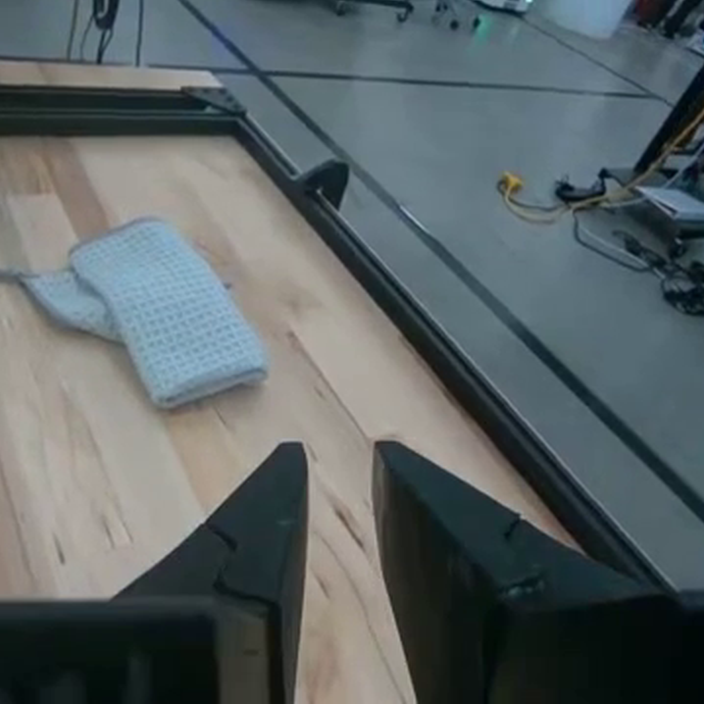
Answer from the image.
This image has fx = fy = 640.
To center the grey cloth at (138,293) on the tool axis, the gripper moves 4.3 inches left and 2.4 inches down.
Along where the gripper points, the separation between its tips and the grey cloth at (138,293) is 13.3 inches.
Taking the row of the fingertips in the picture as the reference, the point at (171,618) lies below it.
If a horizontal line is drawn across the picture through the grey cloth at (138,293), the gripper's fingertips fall below it.
